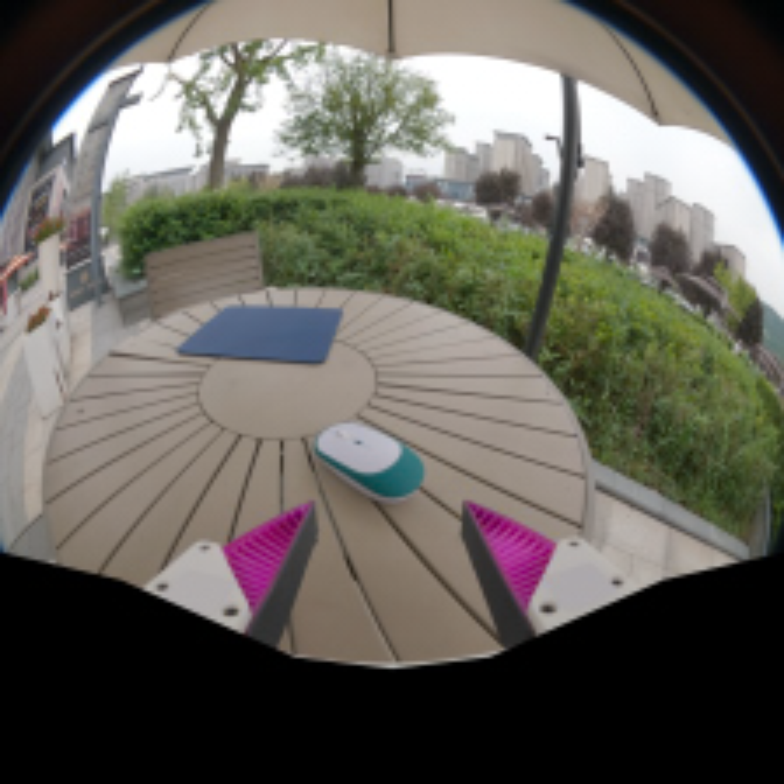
Q: the mouse at [372, 463] how wide
Tell me briefly.
A: About 5.1 centimetres, judging by the image.
Q: How far does the camera sit from the mouse at [372, 463]? Answer in a sentence.
A: Its depth is about 24.1 centimetres.
